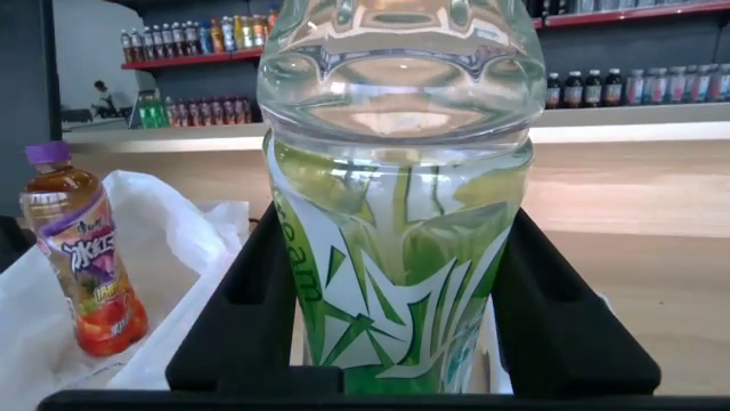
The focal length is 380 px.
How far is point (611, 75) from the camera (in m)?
1.670
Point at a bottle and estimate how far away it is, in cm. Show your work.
Pixel: (64, 200)
Opposite edges: (41, 145), (123, 350)
Size in pixels = √((123 - 41)² + (350 - 145)²) = 221 px
True size ≈ 21.1 cm
Distance from the camera = focal length × true size / size in pixels = 380 × 21.1 / 221 = 36.3 cm
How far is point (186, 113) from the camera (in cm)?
214.1
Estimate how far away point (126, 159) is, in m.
0.705
